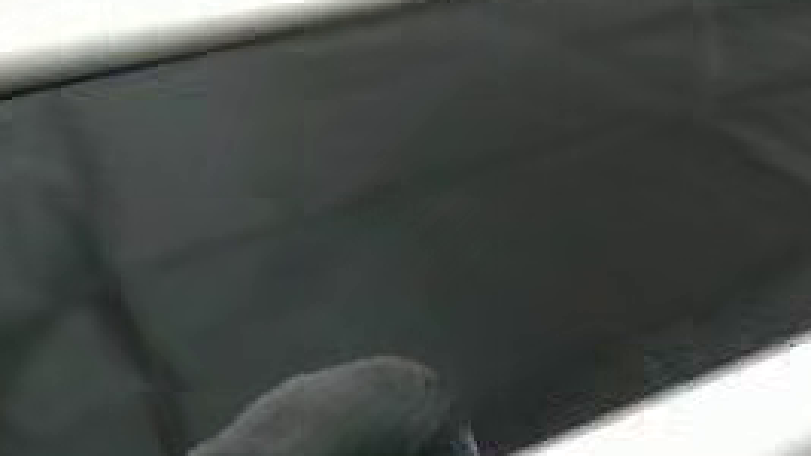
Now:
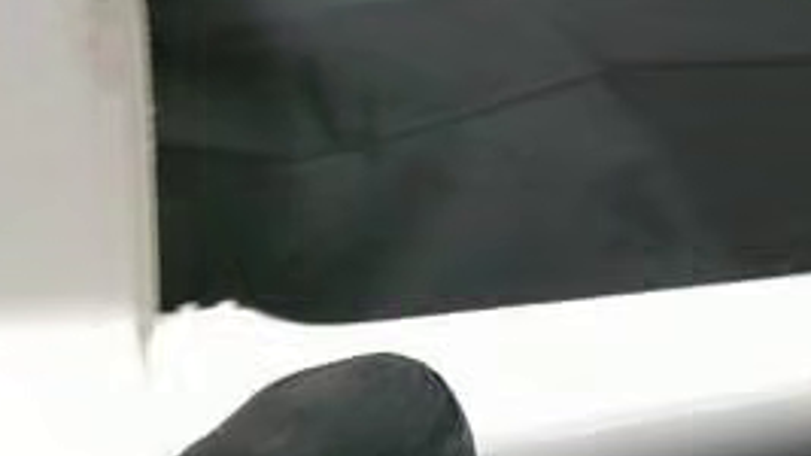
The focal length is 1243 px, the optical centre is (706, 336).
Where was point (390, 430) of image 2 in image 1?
on the gripper
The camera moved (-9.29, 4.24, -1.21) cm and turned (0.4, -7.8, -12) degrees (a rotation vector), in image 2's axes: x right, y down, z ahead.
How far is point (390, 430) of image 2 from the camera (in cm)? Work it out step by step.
Same point in image 1: it moves with the camera, so can't triangulate
Depth: about 8.6 cm
